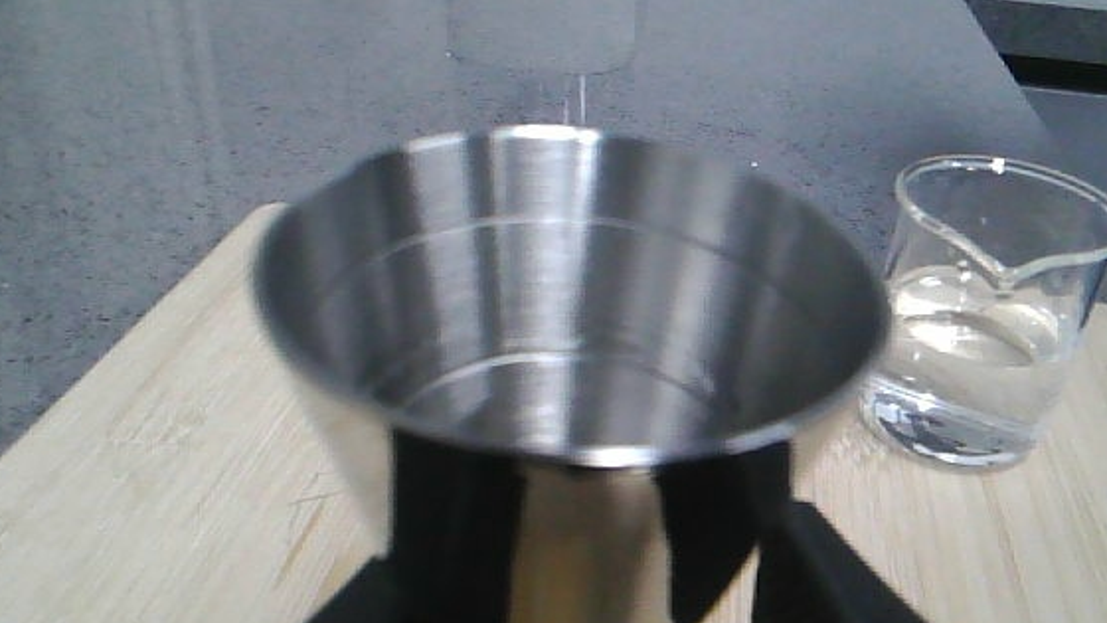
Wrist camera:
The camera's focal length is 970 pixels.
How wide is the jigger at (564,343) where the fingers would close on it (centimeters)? approx. 4.2cm
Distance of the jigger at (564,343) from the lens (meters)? approx. 0.104m
